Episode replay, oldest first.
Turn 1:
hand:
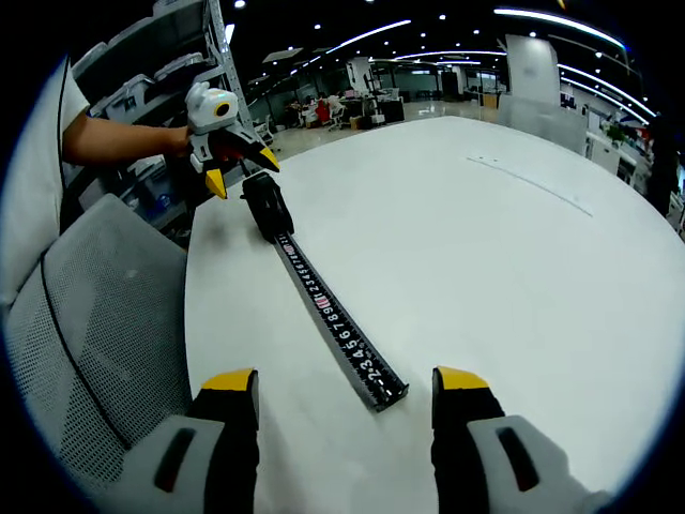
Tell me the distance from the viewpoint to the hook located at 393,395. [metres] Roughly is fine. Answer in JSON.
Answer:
{"value_m": 0.12}
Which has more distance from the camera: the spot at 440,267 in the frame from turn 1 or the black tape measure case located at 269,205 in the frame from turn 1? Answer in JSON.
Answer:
{"value": "black tape measure case located at 269,205 in the frame from turn 1"}
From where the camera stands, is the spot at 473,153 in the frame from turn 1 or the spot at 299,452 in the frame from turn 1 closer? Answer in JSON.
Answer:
{"value": "spot at 299,452 in the frame from turn 1"}
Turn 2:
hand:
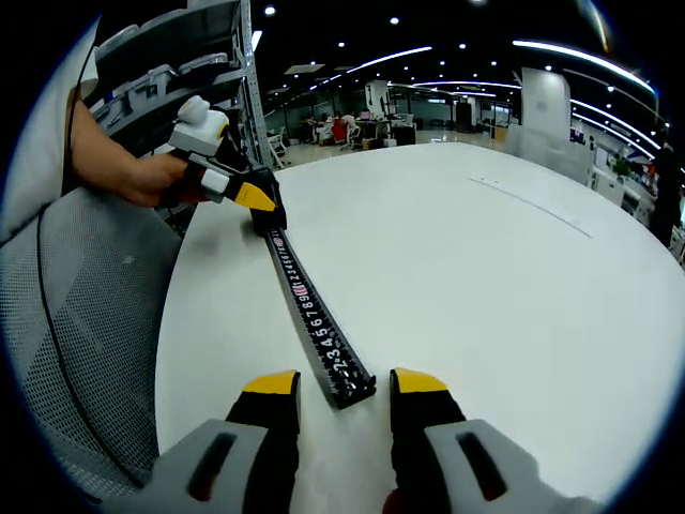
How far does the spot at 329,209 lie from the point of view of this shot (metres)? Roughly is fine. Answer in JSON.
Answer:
{"value_m": 0.34}
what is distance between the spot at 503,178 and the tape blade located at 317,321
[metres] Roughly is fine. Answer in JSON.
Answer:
{"value_m": 0.55}
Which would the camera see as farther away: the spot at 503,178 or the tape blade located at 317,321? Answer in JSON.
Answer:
{"value": "spot at 503,178"}
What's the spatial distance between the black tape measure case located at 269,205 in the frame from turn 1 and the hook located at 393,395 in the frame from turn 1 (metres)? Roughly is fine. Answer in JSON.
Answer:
{"value_m": 0.25}
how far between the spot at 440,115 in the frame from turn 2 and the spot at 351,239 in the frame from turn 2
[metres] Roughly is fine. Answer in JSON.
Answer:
{"value_m": 6.81}
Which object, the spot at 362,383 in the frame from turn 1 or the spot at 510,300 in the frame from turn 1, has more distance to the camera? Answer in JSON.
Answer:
{"value": "spot at 510,300 in the frame from turn 1"}
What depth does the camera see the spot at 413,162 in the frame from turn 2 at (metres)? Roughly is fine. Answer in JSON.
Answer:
{"value_m": 0.55}
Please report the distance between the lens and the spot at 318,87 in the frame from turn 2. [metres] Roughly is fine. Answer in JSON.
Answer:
{"value_m": 4.85}
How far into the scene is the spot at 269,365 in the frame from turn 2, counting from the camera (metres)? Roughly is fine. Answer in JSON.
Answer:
{"value_m": 0.14}
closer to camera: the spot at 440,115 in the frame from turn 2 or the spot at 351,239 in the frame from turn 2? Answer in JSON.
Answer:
{"value": "spot at 351,239 in the frame from turn 2"}
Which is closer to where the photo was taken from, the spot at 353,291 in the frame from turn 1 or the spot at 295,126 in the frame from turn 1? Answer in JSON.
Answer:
{"value": "spot at 353,291 in the frame from turn 1"}
